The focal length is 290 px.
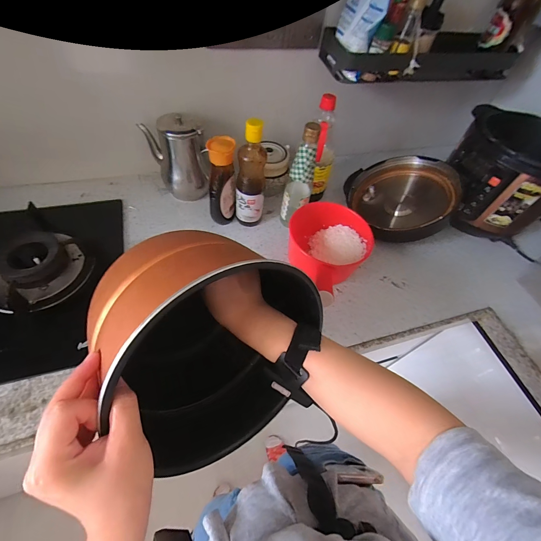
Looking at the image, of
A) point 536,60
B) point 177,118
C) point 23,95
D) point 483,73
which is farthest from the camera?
point 536,60

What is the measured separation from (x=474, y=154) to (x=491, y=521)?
0.742 meters

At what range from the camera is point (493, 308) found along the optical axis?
2.173ft

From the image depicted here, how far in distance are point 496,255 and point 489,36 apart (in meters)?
0.532

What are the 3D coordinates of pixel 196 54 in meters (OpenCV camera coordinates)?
(-0.199, -0.580, 0.775)

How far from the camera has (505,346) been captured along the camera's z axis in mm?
626

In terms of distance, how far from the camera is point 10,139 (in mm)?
682

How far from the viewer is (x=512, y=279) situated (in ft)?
2.316

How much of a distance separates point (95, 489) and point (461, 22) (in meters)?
1.227

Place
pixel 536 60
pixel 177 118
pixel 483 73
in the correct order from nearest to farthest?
pixel 177 118, pixel 483 73, pixel 536 60

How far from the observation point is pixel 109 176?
0.774 meters

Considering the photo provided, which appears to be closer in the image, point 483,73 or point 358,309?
point 358,309

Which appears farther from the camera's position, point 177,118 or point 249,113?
point 249,113

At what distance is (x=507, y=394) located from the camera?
0.695 meters

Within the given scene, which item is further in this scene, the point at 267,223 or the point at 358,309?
the point at 267,223

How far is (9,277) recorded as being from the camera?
0.539 metres

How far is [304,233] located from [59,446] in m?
0.610

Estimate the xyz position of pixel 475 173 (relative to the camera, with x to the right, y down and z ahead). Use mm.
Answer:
(483, -229, 681)

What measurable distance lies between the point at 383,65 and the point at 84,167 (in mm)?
775

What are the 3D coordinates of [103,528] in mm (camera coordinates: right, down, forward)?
(-110, 170, 191)

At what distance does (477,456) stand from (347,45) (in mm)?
732

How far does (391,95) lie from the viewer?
3.438ft

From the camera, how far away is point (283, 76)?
747mm
